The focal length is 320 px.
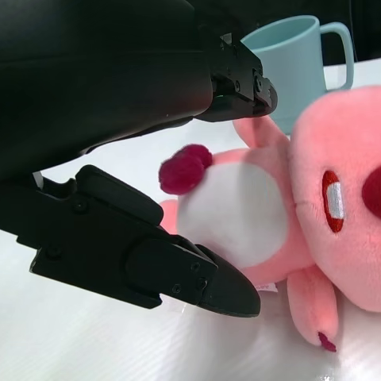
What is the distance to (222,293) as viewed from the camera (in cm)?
10.5

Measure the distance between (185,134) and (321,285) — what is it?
0.294m

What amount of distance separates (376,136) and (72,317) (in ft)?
0.793

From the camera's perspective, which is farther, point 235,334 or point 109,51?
point 235,334

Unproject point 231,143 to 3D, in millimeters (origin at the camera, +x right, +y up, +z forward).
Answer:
(46, 53, 351)

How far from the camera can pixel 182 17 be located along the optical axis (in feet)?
0.272

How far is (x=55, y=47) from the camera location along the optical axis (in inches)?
2.38

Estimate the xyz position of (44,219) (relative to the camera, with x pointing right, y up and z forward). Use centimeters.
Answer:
(-3.7, -0.7, 8.3)

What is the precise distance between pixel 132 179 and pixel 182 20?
11.91 inches

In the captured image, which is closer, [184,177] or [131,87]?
[131,87]

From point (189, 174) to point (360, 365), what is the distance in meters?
0.132

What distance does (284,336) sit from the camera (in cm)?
17.9

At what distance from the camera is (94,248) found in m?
0.090

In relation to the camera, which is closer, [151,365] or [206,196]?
[206,196]

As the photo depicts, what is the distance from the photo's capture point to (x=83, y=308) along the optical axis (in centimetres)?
25.1

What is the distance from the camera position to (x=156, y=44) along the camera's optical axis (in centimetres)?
7.5

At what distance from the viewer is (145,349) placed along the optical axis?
0.673ft
